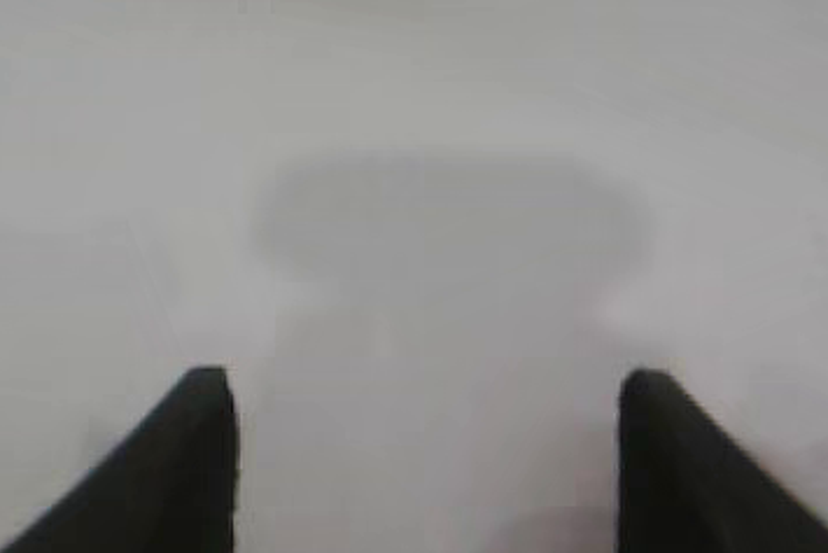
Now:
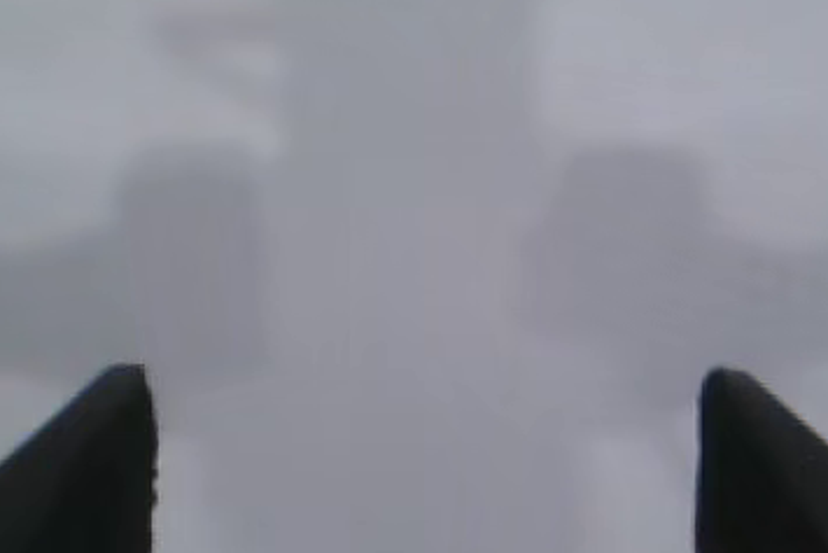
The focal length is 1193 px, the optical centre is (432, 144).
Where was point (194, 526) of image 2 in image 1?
out of view
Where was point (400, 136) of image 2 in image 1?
out of view
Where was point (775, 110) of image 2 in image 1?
out of view
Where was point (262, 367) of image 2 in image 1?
out of view
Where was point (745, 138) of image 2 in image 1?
out of view
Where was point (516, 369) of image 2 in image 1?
out of view
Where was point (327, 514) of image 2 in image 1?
out of view
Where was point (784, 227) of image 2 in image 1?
out of view
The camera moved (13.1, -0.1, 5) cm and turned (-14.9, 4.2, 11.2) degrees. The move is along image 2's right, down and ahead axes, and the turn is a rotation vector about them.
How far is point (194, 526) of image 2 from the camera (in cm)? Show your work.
In image 1: out of view, so can't triangulate
Depth by eye ~ 21.6 cm
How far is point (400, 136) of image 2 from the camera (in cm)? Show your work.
In image 1: out of view, so can't triangulate
Depth by eye ~ 20.6 cm
